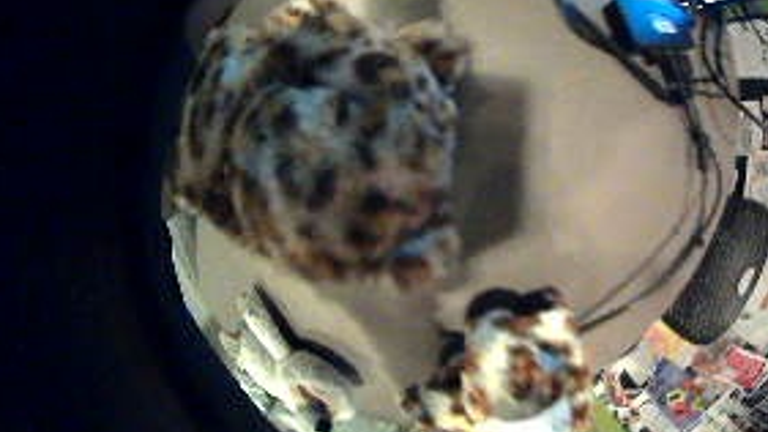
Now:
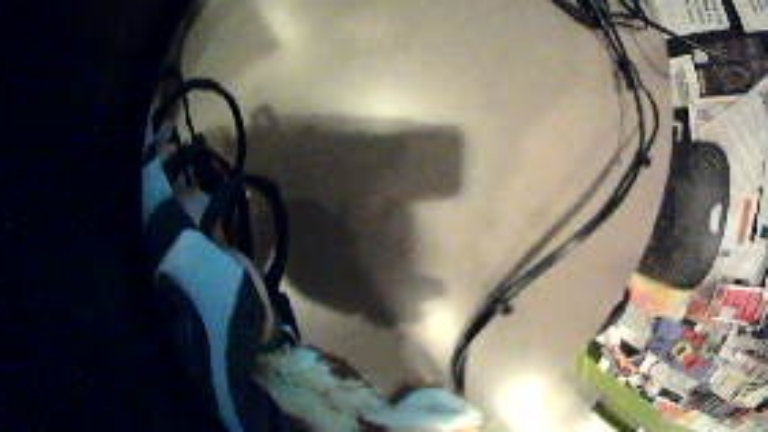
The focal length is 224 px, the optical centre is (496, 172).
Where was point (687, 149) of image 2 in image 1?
[738, 204]
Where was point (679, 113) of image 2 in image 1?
[738, 161]
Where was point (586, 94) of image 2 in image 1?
[648, 175]
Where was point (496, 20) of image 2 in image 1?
[572, 93]
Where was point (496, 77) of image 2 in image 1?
[562, 163]
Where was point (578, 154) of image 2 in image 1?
[623, 236]
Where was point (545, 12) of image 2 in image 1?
[625, 80]
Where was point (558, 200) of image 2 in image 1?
[593, 276]
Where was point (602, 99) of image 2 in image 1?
[663, 179]
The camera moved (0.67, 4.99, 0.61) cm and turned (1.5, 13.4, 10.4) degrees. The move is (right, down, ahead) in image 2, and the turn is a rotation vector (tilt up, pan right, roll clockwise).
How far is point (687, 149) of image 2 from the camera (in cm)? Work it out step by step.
In image 1: (738, 204)
Lens distortion: too large to triangulate
Depth by eye ≈ 44.6 cm
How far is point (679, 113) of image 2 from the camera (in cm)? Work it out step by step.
In image 1: (738, 161)
Lens distortion: too large to triangulate
Depth by eye ≈ 57.6 cm
